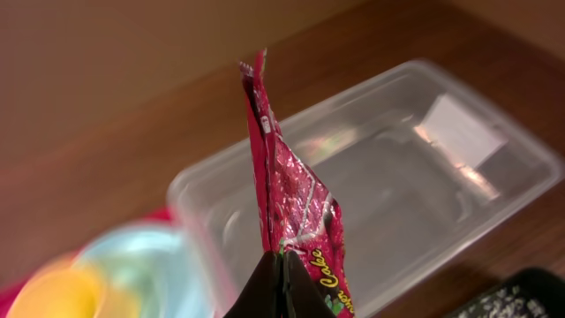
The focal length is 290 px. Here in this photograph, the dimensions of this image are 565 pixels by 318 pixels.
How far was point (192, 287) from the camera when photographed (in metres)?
0.308

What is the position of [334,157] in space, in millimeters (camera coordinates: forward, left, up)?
(389, -74, 0)

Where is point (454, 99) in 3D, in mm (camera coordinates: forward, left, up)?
(311, -191, 64)

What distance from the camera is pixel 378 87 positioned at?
0.331m

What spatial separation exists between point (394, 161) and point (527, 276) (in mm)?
175

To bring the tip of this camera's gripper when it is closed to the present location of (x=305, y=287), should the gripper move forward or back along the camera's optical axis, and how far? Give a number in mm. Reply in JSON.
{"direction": "back", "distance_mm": 28}

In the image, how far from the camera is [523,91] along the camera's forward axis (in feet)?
1.414

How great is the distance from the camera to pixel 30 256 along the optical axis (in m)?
0.353

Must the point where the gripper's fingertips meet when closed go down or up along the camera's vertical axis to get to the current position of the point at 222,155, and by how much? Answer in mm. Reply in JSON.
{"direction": "up", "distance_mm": 38}

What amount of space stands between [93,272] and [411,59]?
1.739 ft

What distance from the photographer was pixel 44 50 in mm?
353

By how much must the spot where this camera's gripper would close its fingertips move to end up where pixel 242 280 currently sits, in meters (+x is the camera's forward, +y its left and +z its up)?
(0.218, 0.041, -0.099)

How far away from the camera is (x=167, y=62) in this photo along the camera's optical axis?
0.452 meters

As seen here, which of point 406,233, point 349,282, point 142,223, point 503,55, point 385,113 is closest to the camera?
point 349,282

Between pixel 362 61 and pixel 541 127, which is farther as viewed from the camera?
pixel 362 61

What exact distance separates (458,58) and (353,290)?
42.2cm

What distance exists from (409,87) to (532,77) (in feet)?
0.853

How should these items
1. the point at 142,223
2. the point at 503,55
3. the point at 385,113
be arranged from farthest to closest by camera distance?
the point at 503,55
the point at 385,113
the point at 142,223

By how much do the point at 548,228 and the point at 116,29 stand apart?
22.90 inches

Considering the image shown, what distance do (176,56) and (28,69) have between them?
186 mm

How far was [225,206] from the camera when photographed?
354 millimetres

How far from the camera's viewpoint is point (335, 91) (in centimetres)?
46.2

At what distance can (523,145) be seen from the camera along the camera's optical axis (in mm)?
267

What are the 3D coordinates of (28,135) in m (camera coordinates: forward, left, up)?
(0.415, 0.367, 0.033)

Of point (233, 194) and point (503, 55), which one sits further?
point (503, 55)

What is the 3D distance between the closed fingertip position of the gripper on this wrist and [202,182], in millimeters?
208
